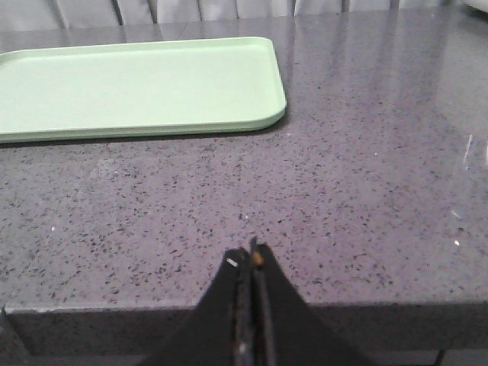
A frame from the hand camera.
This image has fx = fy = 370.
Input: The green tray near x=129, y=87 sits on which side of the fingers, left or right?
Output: Left
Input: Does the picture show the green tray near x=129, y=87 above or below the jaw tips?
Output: Above
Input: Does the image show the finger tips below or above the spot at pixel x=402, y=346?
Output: Above
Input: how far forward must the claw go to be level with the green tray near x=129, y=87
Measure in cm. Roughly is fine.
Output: 32 centimeters
